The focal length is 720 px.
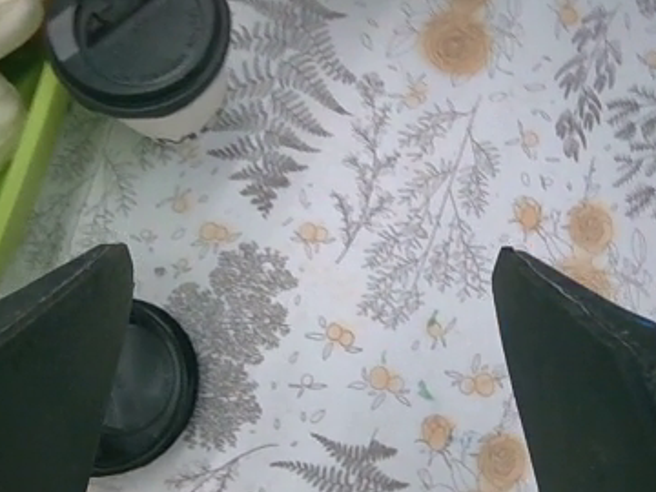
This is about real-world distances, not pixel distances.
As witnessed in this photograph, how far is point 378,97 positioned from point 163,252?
164 millimetres

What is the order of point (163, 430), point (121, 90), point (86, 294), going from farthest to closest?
point (163, 430), point (121, 90), point (86, 294)

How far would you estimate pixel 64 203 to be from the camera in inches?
17.04

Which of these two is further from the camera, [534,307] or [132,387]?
[132,387]

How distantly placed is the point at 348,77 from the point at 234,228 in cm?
12.0

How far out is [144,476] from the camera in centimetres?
41.4

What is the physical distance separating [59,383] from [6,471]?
19 millimetres

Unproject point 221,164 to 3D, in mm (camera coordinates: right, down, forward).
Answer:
(-66, -50, 438)

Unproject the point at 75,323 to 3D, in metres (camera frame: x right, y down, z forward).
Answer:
(-0.041, 0.013, 0.118)

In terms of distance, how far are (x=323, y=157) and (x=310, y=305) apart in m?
0.090

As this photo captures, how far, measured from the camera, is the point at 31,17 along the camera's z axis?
13.38 inches

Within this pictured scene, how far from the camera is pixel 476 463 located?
1.376ft

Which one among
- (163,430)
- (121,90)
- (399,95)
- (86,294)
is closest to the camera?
(86,294)

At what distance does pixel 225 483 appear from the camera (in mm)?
415

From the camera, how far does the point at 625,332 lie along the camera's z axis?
99 millimetres

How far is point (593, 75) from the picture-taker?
451 mm

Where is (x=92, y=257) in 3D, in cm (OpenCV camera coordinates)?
(-4.4, 0.2, 13.4)

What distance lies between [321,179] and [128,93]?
14.9 cm

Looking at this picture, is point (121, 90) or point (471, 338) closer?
point (121, 90)

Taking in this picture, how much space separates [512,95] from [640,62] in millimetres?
88

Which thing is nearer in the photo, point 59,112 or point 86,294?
point 86,294

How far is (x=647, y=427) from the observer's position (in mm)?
85

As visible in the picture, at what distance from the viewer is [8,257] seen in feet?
1.300
